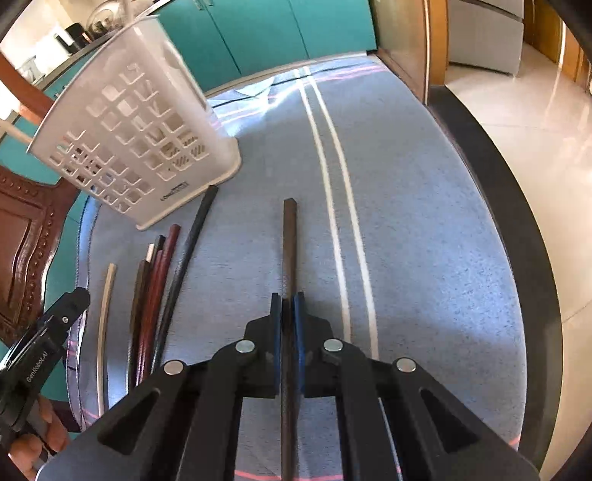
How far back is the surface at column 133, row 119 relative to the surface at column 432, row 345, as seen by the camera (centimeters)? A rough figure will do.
How much farther the surface at column 133, row 119 is than the surface at column 432, row 345 from the camera: 3 centimeters.

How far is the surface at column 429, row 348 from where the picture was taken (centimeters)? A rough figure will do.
Relative to the camera, the surface at column 429, row 348 sits at a depth of 10 centimeters.

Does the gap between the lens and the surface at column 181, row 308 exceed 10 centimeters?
yes

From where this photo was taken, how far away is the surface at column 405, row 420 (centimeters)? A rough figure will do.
The estimated depth of the surface at column 405, row 420 from the camera is 4 centimeters.

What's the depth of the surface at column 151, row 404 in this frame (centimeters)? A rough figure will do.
The surface at column 151, row 404 is at a depth of 5 centimeters.

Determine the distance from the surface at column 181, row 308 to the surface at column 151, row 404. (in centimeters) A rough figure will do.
The 3D distance between the surface at column 181, row 308 and the surface at column 151, row 404 comes to 12 centimeters.

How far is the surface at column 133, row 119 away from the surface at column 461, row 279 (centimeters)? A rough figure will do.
The surface at column 133, row 119 and the surface at column 461, row 279 sit about 23 centimeters from each other.

